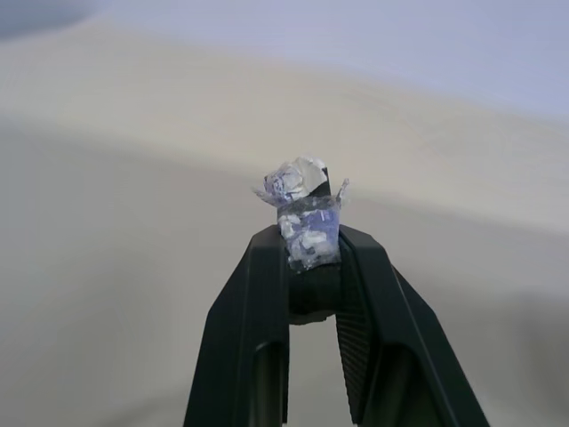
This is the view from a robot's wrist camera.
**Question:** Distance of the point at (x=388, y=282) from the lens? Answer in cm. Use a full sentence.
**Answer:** From the lens, the point at (x=388, y=282) is about 6.8 cm away.

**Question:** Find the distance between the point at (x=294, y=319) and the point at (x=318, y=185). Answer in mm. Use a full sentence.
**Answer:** The 3D distance between the point at (x=294, y=319) and the point at (x=318, y=185) comes to 35 mm.

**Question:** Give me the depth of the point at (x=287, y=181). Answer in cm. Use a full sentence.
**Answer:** Measured from the camera, the point at (x=287, y=181) is 9.5 cm away.

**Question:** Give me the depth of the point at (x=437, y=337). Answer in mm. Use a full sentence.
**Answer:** The estimated depth of the point at (x=437, y=337) from the camera is 62 mm.

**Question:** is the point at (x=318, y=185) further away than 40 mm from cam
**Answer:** yep

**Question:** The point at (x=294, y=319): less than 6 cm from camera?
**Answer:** nope

